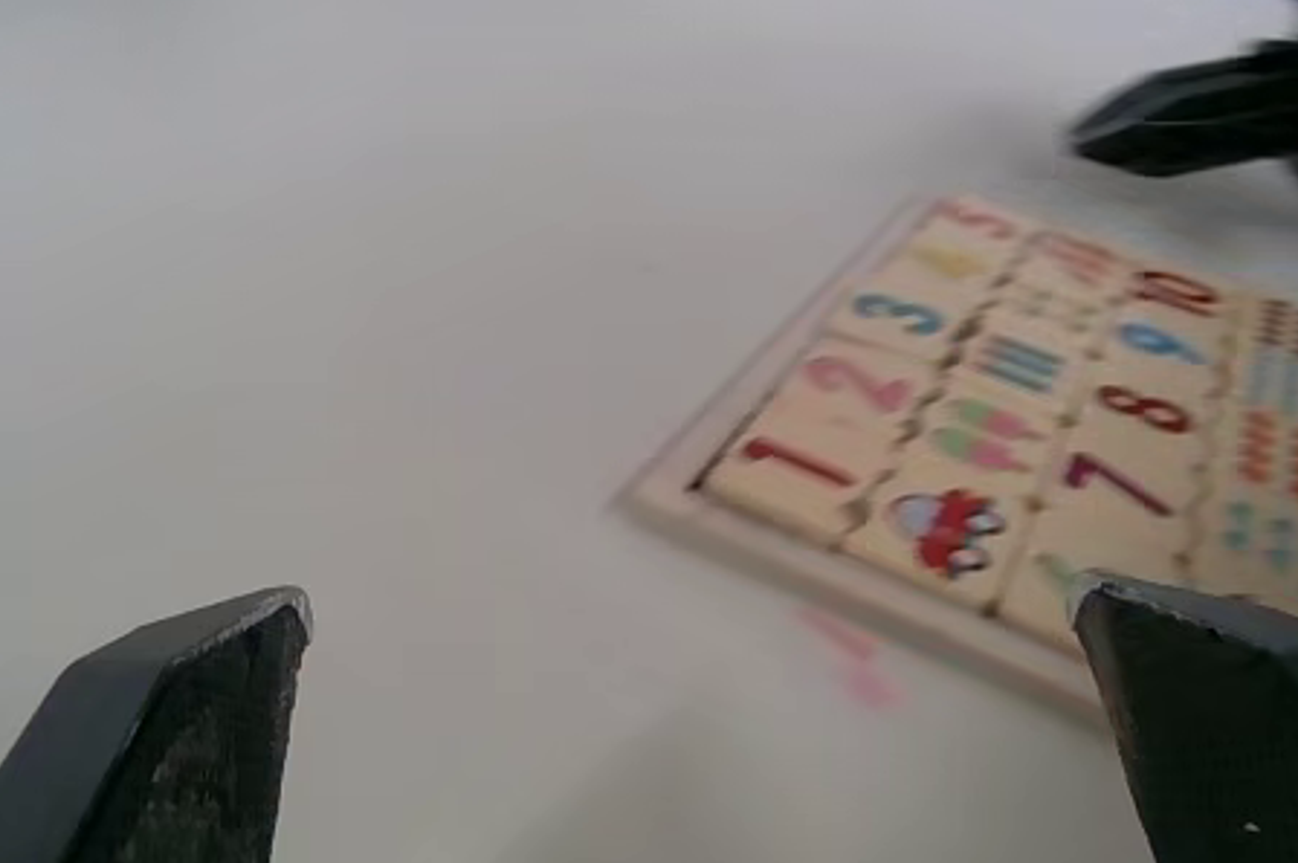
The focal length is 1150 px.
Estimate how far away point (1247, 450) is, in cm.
24.2
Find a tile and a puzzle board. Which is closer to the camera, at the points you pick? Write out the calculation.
Tile: at (792, 473), depth ~ 21.1 cm
Puzzle board: at (1015, 403), depth ~ 24.2 cm
Comparison: 21.1 < 24.2
Closer: tile
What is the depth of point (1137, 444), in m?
0.24
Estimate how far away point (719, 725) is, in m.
0.17
